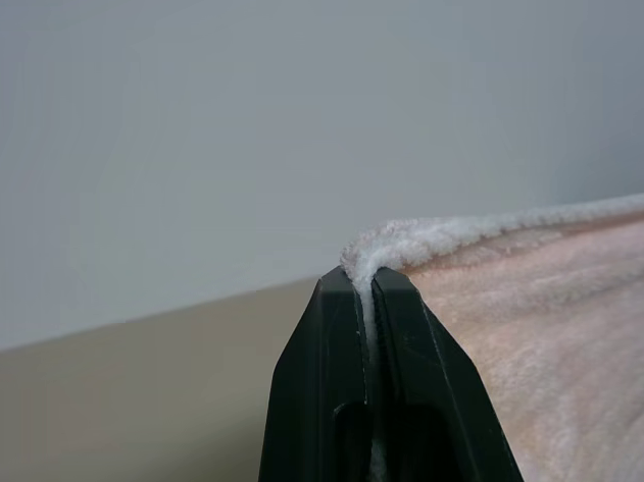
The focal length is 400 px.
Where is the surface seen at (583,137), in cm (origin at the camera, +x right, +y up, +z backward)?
(55.7, 22.2, -84.9)

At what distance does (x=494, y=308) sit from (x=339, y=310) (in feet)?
0.202

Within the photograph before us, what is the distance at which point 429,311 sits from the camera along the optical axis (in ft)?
0.235

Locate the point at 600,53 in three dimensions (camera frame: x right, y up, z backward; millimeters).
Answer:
(559, 378, -799)

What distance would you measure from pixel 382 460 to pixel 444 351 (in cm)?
2.1

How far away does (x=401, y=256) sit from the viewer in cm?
9.7

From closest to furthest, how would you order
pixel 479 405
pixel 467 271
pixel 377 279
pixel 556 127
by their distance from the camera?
pixel 479 405 → pixel 377 279 → pixel 467 271 → pixel 556 127

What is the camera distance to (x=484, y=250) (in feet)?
0.362

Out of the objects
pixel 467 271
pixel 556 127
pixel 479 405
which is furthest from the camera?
pixel 556 127

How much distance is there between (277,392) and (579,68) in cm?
96.1

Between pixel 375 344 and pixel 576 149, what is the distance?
967 millimetres

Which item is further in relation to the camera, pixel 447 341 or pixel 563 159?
pixel 563 159

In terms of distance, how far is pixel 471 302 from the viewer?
11.1 cm

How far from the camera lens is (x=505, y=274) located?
0.117m

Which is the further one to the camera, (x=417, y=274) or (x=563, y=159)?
(x=563, y=159)

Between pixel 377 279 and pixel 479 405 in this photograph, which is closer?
pixel 479 405

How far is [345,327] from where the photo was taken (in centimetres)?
7.0

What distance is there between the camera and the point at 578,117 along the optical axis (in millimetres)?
822

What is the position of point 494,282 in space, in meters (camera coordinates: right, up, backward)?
(0.049, -0.012, -0.115)

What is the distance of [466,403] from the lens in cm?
6.0

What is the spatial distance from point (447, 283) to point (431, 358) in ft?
0.154

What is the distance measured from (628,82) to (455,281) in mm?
1042

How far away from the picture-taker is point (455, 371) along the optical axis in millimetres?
63
